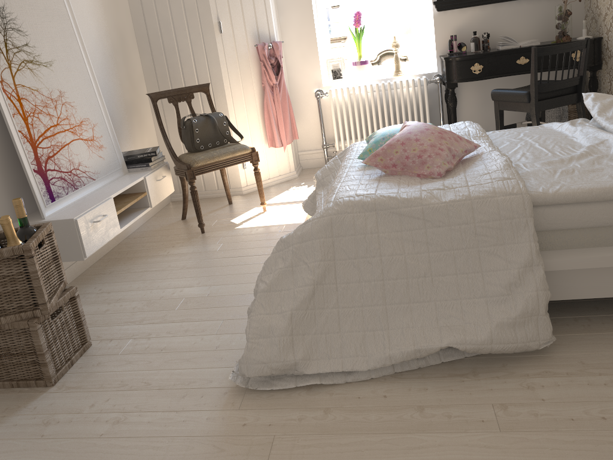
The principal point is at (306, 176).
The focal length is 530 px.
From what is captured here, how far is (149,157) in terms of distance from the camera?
329 centimetres

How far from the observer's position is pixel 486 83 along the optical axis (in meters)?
4.29

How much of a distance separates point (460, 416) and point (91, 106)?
8.36 feet

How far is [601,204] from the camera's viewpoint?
176 cm

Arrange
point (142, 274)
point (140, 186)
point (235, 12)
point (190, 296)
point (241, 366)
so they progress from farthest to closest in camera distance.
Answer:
point (235, 12), point (140, 186), point (142, 274), point (190, 296), point (241, 366)

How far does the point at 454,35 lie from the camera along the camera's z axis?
4157mm

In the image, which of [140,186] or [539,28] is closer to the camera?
[140,186]

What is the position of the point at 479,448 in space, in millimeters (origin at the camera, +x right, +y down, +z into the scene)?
(449, 707, 1373)

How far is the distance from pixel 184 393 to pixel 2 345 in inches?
28.1

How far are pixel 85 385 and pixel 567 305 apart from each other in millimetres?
1786

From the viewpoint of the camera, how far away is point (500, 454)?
1345 millimetres

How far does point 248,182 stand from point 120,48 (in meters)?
1.34

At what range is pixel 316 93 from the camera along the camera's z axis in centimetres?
439

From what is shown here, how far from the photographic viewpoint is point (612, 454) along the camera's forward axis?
4.25 ft

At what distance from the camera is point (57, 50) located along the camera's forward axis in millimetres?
2863

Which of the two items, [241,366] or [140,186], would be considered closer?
[241,366]

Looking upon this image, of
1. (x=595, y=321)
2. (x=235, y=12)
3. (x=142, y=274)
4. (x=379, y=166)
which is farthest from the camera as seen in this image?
(x=235, y=12)

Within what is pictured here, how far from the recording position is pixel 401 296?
1.78 m

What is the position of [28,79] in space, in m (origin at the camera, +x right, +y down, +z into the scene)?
(-1.36, -0.47, 2.58)

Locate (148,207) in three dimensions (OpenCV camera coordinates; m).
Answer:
(-0.95, 0.18, 3.18)

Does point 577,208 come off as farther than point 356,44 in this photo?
No

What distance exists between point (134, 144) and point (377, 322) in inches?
101

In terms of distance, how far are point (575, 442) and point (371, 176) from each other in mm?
1165
